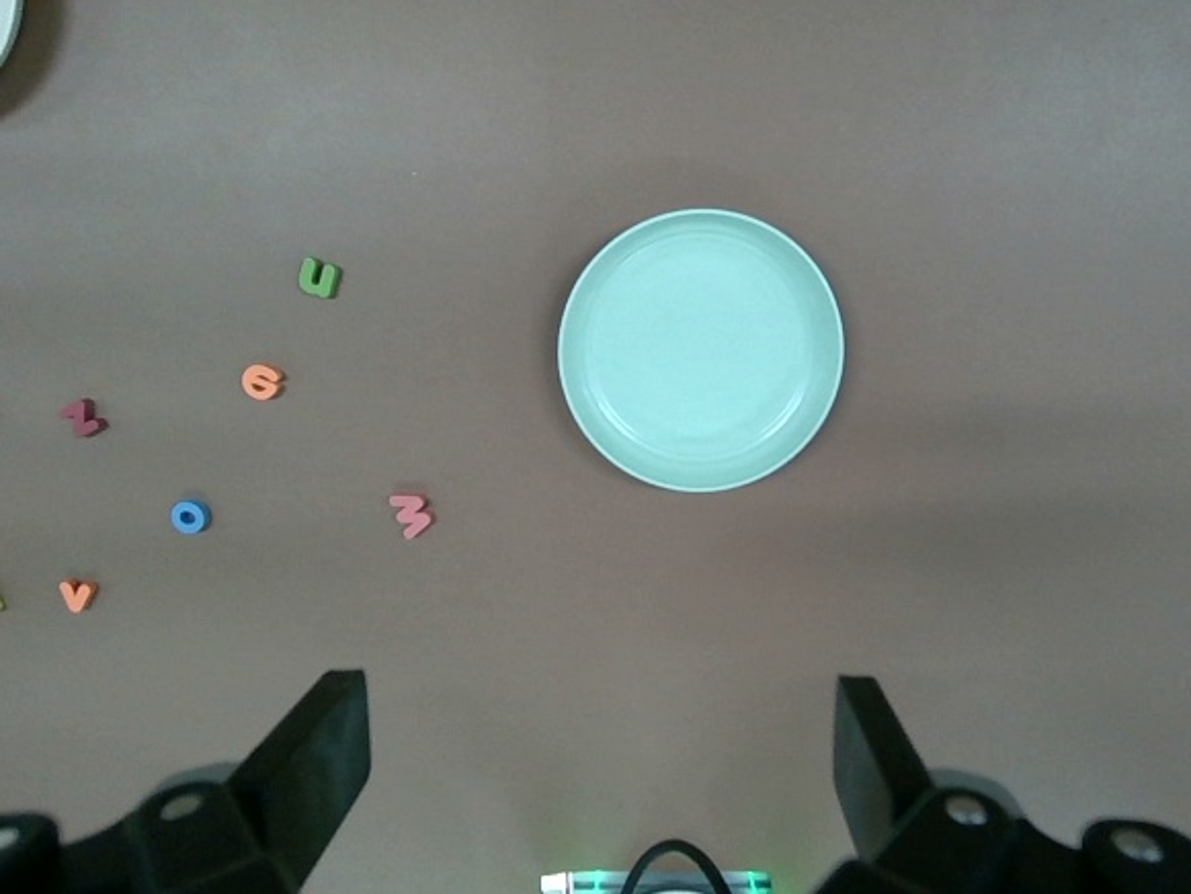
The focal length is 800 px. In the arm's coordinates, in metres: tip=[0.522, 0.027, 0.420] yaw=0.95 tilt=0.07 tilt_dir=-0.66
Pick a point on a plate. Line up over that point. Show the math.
Plate: pixel (700, 359)
Where the gripper would land: (641, 378)
Gap right in the image ~ 0.042 m
Gap up in the image ~ 0.013 m
Image right, in the arm's axes = (cos(yaw), sin(yaw)) = (cos(0.95), sin(0.95)) = (0.582, 0.813)
Image up, in the arm's axes = (-sin(yaw), cos(yaw)) = (-0.813, 0.582)
Move = gap right * image right + gap up * image up = 0.042 * (0.582, 0.813) + 0.013 * (-0.813, 0.582) = (0.014, 0.042) m
Goal = tip + move = (0.522, 0.027) + (0.014, 0.042) = (0.536, 0.069) m
Distance to move = sqrt(0.014**2 + 0.042**2) = 0.044 m
Lined up before the move (within 0.02 m)? 0.044 >= 0.02, so no
